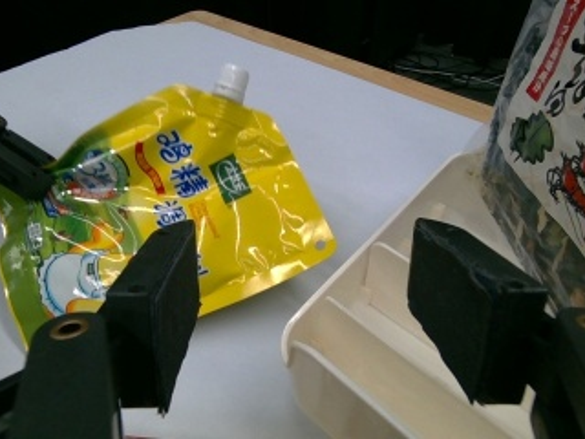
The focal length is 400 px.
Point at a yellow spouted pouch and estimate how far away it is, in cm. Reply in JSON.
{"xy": [185, 160], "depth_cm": 25.4}
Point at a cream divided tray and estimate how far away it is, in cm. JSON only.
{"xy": [373, 381], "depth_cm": 20.2}
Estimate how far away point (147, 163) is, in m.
0.254
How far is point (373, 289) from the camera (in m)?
0.245
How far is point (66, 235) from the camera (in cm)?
25.0
